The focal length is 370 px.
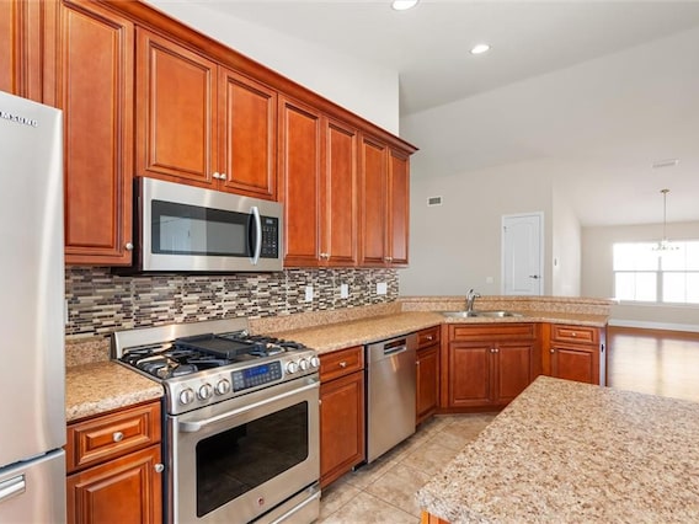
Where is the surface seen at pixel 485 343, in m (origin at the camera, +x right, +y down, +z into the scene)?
(1.21, 0.73, 3.26)

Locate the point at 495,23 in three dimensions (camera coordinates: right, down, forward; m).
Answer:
(1.10, -1.80, 2.77)

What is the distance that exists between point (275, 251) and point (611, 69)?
4018 millimetres

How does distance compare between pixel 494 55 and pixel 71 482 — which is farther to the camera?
pixel 494 55

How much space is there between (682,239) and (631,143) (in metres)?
4.62

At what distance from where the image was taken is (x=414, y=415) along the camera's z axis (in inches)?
111

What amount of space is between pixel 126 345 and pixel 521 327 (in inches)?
119

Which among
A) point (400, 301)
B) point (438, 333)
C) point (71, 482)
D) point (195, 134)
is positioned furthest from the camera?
point (400, 301)

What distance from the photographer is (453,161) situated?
631 centimetres

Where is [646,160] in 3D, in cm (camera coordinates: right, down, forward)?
(463, -158, 567)

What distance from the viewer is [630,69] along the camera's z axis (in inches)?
148

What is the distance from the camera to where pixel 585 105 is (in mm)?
4469

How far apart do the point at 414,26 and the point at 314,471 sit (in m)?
3.06

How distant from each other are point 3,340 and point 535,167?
661 cm

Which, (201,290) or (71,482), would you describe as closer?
(71,482)

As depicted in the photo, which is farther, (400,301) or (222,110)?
(400,301)

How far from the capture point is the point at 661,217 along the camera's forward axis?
26.1 ft

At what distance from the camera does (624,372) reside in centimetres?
504

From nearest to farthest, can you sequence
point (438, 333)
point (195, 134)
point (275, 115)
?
point (195, 134), point (275, 115), point (438, 333)

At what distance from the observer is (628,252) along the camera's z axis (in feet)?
28.7

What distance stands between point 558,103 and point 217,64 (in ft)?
13.9

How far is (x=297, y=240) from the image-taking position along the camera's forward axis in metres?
2.36

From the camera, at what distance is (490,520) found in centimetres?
62
